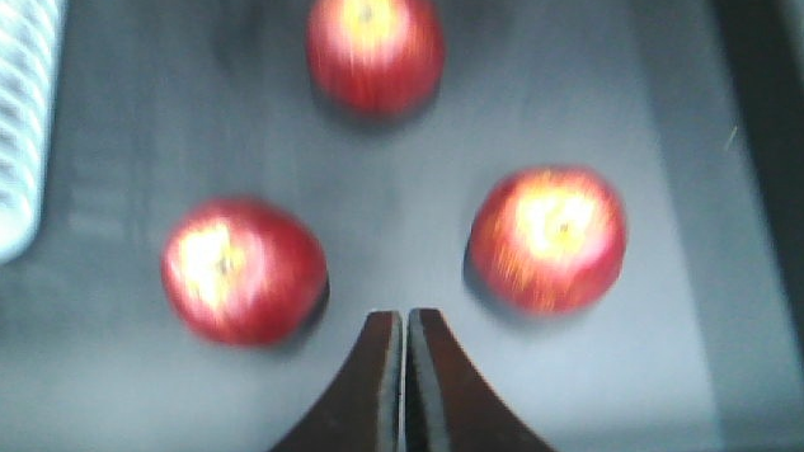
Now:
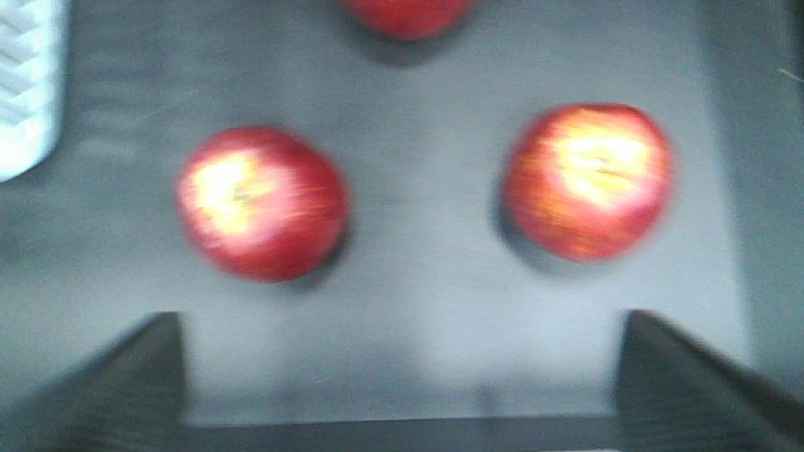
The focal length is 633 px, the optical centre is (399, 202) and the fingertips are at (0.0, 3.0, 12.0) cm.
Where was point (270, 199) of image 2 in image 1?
[250, 267]
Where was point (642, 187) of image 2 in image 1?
[597, 243]
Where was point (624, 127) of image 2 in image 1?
[577, 188]
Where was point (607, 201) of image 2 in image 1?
[566, 257]
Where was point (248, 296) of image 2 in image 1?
[229, 363]
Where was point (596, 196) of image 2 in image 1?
[555, 253]
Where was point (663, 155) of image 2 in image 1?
[615, 212]
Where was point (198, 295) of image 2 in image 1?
[181, 364]
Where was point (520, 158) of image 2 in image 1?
[487, 220]
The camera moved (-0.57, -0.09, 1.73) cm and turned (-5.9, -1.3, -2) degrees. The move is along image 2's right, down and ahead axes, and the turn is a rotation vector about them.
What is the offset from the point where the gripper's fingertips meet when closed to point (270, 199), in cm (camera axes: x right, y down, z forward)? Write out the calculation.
In image 1: (250, 267)
Lens distortion: small
Corrected for the turn = (250, 267) rotated by (5.9, 1.3, 2) degrees = (265, 197)
Shift in x = 265 - 270 = -5 px, too small to triangulate
Depth: about 25.8 cm
Right of the camera = (x - centre x) * depth / focal length = (270 - 399) * 25.8 / 633 = -5.3 cm
Down from the camera = (y - centre y) * depth / focal length = (199 - 202) * 25.8 / 633 = -0.1 cm
From the fingertips = (right, down, depth) - fingertips = (-5.3, -0.1, 25.8) - (0.0, 3.0, 12.0) = (-5.3, -3.1, 13.8) cm
If I closed now, would that point be between the fingertips? no
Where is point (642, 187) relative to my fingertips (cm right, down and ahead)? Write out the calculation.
In image 1: (597, 243)
Lens distortion: small
Corrected for the turn = (597, 243) rotated by (5.9, 1.3, 2) degrees = (612, 185)
Shift in x = 612 - 642 = -30 px
Pixels from centre = 612 - 399 = 213 px
Depth = (focal length * move right - pixels from centre * move ahead) / shift = (633 * (-0.57) - 213 * 1.73) / (-30) = (-360.81 - 368.49) / (-30) = -729.3 / (-30) = 24.3 cm
Right of the camera = (x - centre x) * depth / focal length = (642 - 399) * 24.3 / 633 = 9.3 cm
Down from the camera = (y - centre y) * depth / focal length = (187 - 202) * 24.3 / 633 = -0.6 cm
From the fingertips = (right, down, depth) - fingertips = (9.3, -0.6, 24.3) - (0.0, 3.0, 12.0) = (9.3, -3.6, 12.3) cm
If I closed now, would that point be between the fingertips? no
